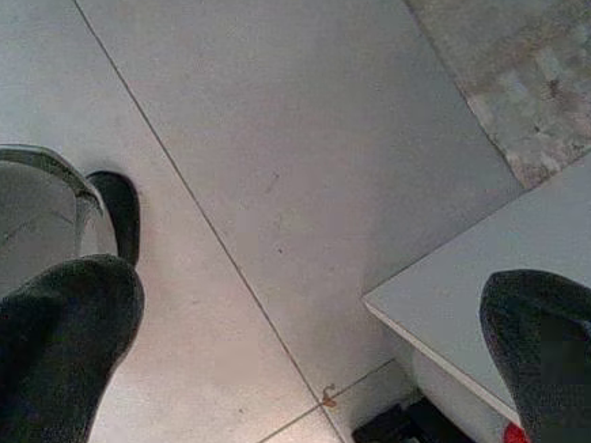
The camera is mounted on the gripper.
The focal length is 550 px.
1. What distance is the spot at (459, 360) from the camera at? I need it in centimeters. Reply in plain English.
From the viewpoint of this photo, the spot at (459, 360) is 43.9 cm away.
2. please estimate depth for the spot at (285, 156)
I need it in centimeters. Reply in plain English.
The camera is separated from the spot at (285, 156) by 61.1 cm.
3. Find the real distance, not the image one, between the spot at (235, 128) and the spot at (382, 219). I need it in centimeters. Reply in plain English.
The distance from the spot at (235, 128) to the spot at (382, 219) is 19.6 cm.
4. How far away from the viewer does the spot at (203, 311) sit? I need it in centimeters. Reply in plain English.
In camera coordinates, the spot at (203, 311) has a depth of 61.3 cm.
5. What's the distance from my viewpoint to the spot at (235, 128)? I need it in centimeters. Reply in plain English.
From the viewpoint of this photo, the spot at (235, 128) is 59.7 cm away.
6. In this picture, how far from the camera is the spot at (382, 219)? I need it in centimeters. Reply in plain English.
Seen from the camera, the spot at (382, 219) lies at a depth of 63.9 cm.
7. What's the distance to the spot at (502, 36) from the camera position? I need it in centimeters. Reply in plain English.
Measured from the camera, the spot at (502, 36) is 64.3 cm away.
